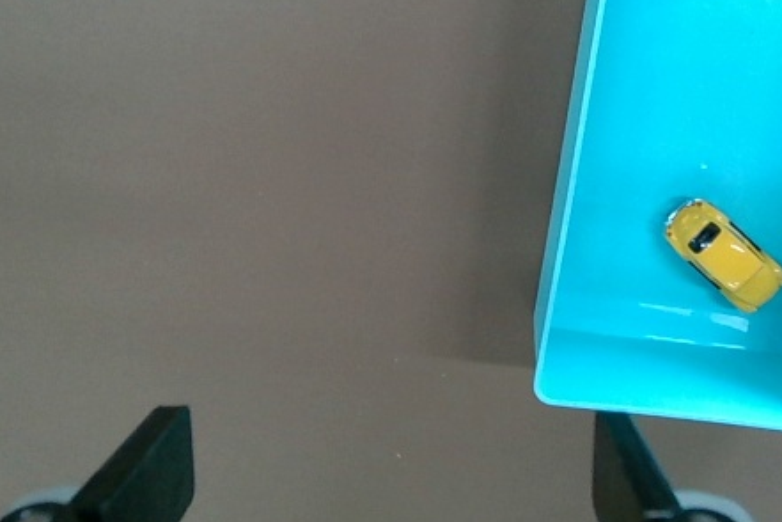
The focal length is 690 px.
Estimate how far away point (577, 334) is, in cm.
57.2
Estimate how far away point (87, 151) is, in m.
0.548
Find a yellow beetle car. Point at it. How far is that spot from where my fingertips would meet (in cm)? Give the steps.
Where the fingertips would meet: at (398, 427), depth ≈ 16.4 cm
Yellow beetle car: at (706, 237), depth ≈ 52.2 cm
Forward = object depth − fingertip depth = 52.2 − 16.4 = 35.8 cm
Right of the fingertips ≈ 21.1 cm
Down from the fingertips ≈ -1.4 cm
Straight-line distance = √(forward² + right² + down²) = √(35.8² + 21.1² + (-1.4)²) = 41.6 cm
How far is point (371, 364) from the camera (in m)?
0.587
